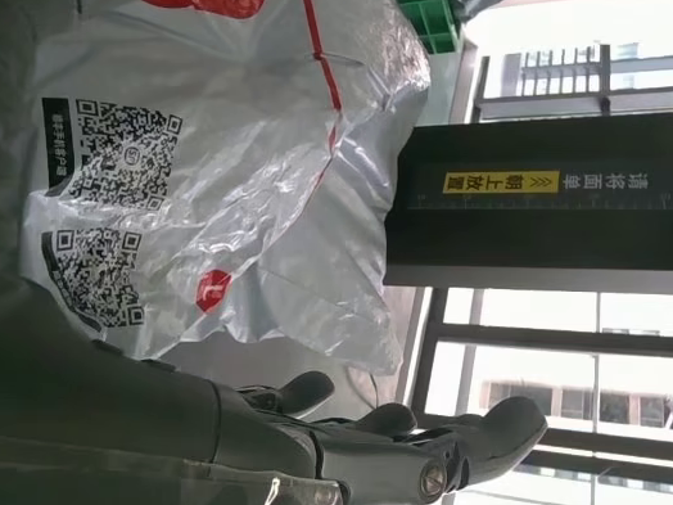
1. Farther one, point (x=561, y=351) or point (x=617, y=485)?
point (x=561, y=351)
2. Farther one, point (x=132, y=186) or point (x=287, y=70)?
point (x=287, y=70)
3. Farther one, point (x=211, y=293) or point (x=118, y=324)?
point (x=211, y=293)
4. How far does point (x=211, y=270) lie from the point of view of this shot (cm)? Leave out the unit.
21.7
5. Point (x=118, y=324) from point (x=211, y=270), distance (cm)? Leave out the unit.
4.5
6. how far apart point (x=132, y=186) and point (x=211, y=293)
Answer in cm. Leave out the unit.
6.1
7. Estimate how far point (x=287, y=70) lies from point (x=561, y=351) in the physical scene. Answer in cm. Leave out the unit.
319.5
